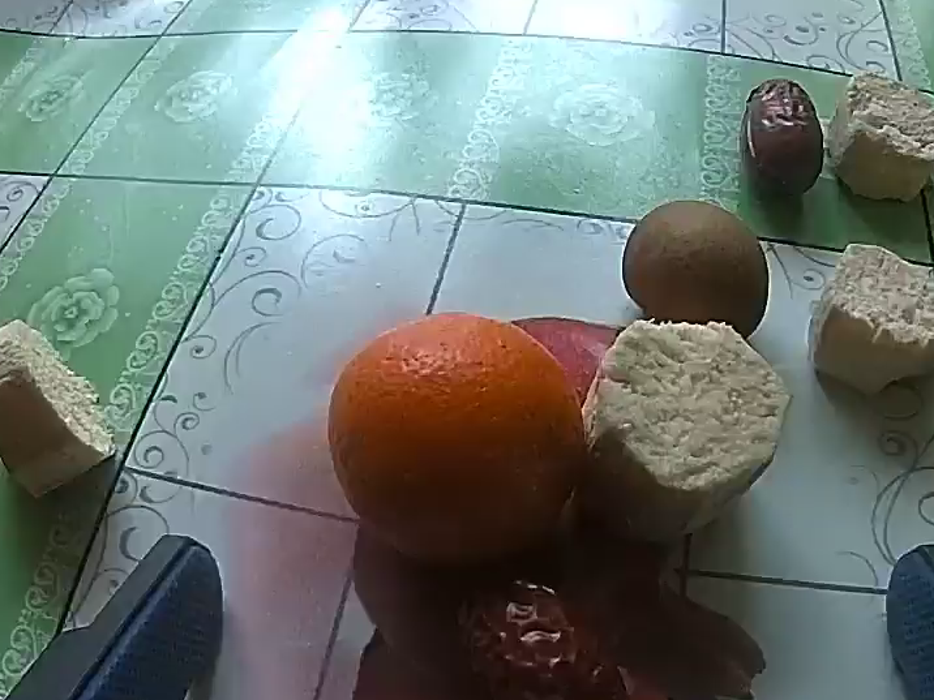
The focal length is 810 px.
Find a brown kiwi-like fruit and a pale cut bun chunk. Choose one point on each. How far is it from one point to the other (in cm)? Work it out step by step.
Brown kiwi-like fruit: at (695, 269), depth ≈ 12.8 cm
Pale cut bun chunk: at (682, 428), depth ≈ 10.1 cm
Offset across the image ≈ 2.3 cm
Depth offset = 12.8 - 10.1 = 2.7 cm
Distance = sqrt(offset across the image^2 + depth offset^2) = sqrt(2.3^2 + 2.7^2) = 3.5 cm
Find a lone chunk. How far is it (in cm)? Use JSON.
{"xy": [37, 408], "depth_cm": 10.6}
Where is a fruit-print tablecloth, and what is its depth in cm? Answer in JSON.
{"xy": [356, 34], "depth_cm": 19.4}
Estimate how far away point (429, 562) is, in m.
0.107
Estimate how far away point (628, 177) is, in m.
0.162
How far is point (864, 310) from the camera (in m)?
0.125
